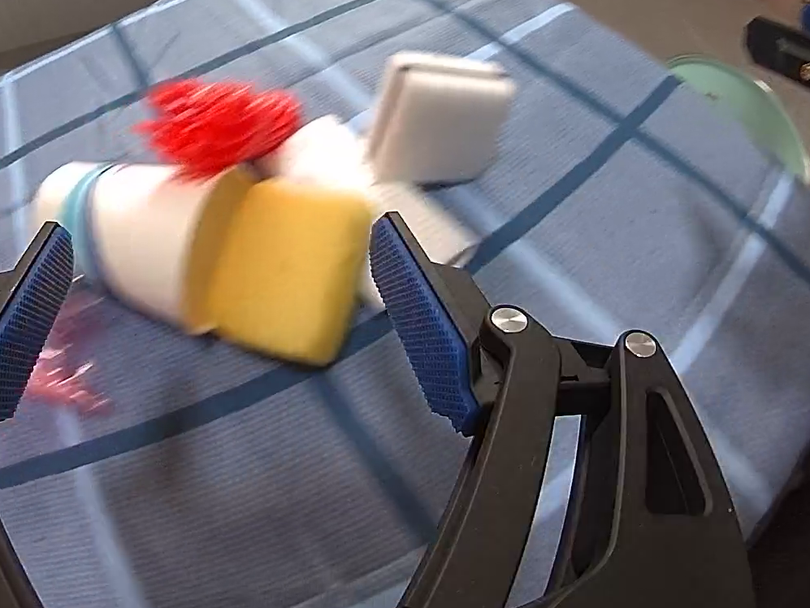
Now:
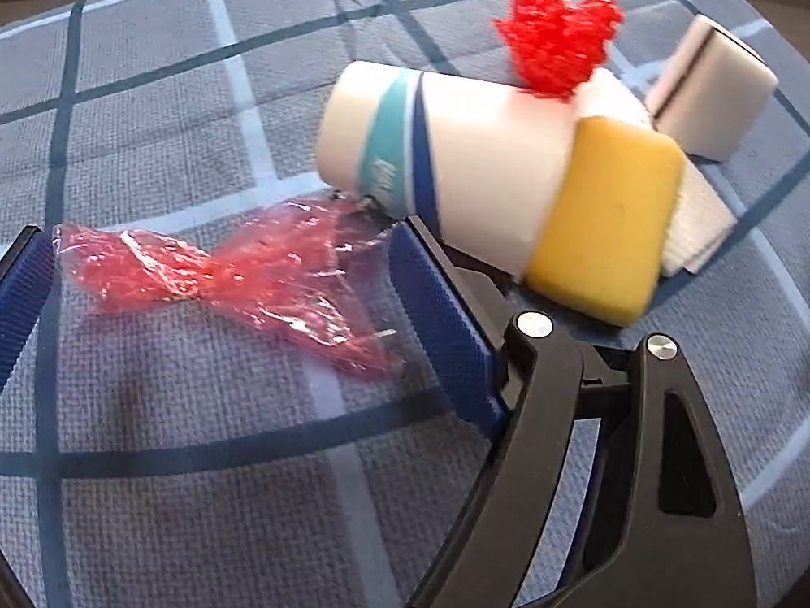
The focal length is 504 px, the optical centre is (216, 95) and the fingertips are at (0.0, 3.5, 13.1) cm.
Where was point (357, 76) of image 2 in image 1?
[55, 180]
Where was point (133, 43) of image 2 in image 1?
out of view
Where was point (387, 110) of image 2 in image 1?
[67, 209]
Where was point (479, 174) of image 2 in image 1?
[136, 255]
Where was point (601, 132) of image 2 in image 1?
[265, 196]
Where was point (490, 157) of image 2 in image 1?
[142, 240]
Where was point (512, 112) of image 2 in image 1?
[156, 199]
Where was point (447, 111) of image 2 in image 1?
[110, 204]
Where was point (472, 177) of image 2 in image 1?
[131, 258]
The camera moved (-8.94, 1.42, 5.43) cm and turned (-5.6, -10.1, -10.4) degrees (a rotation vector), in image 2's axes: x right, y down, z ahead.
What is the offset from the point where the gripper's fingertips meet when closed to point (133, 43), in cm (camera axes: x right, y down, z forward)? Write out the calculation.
In image 1: out of view, so can't triangulate
Estimated depth: about 32.7 cm
Right of the camera = (x - centre x) * depth / focal length = (133 - 216) * 32.7 / 504 = -5.4 cm
Down from the camera = (y - centre y) * depth / focal length = (43 - 95) * 32.7 / 504 = -3.4 cm
From the fingertips = (right, down, depth) - fingertips = (-5.4, -3.4, 32.7) - (0.0, 3.5, 13.1) = (-5.4, -6.9, 19.6) cm
Between the fingers? no
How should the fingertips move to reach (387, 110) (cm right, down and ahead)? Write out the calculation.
In image 1: (67, 209)
Lens distortion: small
With the camera's turn undone = (67, 209) rotated by (5.6, 10.1, 10.4) degrees = (148, 136)
Parallax in x = 148 - 387 = -239 px
Pixels from centre = 148 - 216 = -68 px
Depth = (focal length * move right - pixels from centre * move ahead) / parallax = (504 * (-8.94) - (-68) * 5.43) / (-239) = (-4505.76 - (-369.24)) / (-239) = -4136.52 / (-239) = 17.3 cm
Right of the camera: about 6.1 cm
Down from the camera: about 0.5 cm
From the fingertips = (right, down, depth) - fingertips = (6.1, 0.5, 17.3) - (0.0, 3.5, 13.1) = (6.1, -3.0, 4.2) cm
Between the fingers? no
